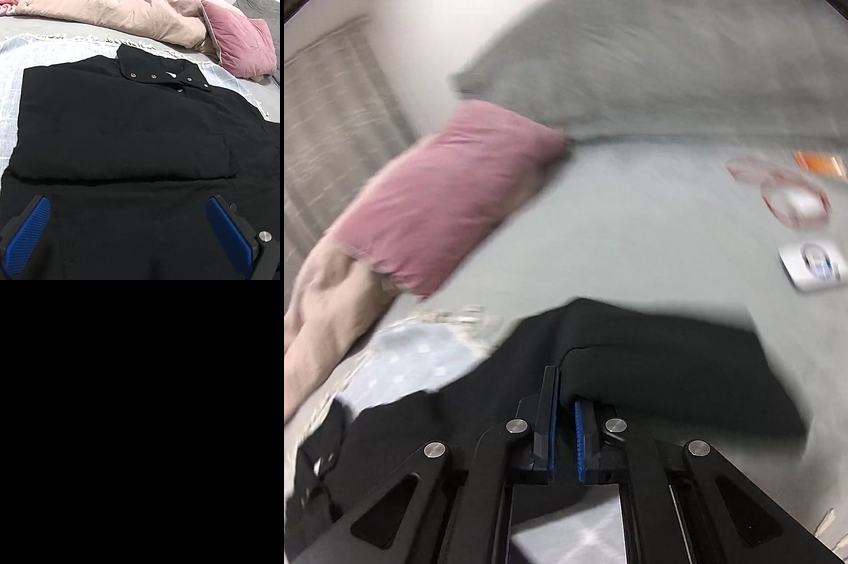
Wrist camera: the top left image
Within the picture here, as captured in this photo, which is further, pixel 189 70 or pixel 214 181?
pixel 189 70

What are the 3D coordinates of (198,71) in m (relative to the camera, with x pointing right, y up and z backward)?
(0.158, 0.184, -0.467)

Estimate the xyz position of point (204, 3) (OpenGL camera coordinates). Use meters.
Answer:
(0.289, 0.594, -0.615)

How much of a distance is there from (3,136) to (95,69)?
0.20 metres

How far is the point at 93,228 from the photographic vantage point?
6.22 inches

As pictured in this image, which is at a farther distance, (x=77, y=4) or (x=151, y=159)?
(x=77, y=4)

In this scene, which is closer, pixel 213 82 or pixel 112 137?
pixel 112 137

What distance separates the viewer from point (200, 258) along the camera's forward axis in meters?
0.16

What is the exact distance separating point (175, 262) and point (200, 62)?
63.1 cm

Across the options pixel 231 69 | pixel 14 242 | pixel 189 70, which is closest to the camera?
pixel 14 242

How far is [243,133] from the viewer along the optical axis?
0.36 metres

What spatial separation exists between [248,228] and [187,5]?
84.1 centimetres

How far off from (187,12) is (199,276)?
0.86 m

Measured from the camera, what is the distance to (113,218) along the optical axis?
0.563 ft

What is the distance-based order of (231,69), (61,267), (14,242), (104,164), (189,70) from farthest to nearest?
(231,69) → (189,70) → (104,164) → (61,267) → (14,242)

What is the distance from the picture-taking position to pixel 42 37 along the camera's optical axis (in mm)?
394

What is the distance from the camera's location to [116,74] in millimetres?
330

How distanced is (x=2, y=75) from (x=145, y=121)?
0.927ft

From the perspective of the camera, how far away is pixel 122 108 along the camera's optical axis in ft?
0.85

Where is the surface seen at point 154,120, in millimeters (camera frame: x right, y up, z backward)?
(22, 28, -266)

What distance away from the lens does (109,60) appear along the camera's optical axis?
0.35 m

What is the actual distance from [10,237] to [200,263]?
0.593 feet

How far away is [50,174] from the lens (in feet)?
0.56
